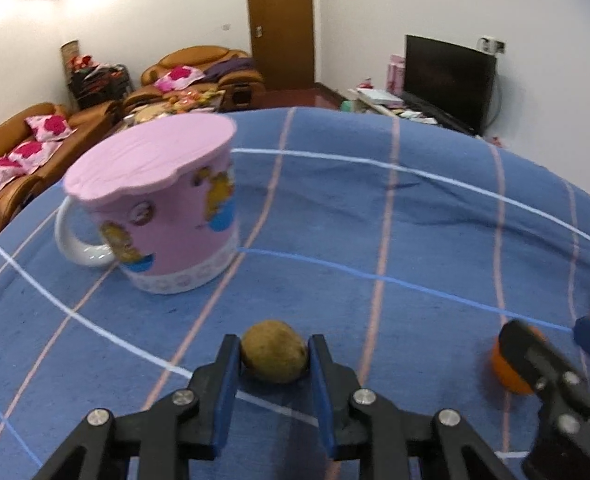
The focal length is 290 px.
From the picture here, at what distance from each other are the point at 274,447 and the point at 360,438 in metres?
0.053

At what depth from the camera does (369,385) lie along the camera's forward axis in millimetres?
118

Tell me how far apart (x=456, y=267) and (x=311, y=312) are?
0.349 feet

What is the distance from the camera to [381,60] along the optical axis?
217.7cm

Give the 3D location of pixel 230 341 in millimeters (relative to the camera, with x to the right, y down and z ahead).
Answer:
(-26, 40, 107)

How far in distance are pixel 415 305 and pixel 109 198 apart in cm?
16.8

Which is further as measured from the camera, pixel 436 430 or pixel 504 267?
pixel 504 267

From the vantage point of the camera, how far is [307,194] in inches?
8.49

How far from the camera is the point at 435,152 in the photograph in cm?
19.7

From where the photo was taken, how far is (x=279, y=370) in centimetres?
10.2

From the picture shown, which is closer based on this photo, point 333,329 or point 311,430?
point 311,430

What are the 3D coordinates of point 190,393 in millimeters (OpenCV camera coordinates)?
(-31, 45, 71)

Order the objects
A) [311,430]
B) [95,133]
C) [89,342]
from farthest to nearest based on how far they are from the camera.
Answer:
[95,133], [89,342], [311,430]

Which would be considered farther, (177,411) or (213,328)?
(213,328)

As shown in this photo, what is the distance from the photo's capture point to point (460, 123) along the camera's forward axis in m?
1.276

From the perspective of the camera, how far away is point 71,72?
92.64 inches

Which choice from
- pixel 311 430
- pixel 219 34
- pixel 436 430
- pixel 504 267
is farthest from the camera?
pixel 219 34

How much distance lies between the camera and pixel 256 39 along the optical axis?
322.0 cm

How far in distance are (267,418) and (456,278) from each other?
5.69 inches

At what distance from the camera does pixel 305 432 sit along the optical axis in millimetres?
101

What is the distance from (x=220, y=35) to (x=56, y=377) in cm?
420.0

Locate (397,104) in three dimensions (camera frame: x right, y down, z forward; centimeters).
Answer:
(71.0, -94.0, 170.9)

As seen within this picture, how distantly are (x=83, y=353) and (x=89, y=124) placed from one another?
3.048 meters
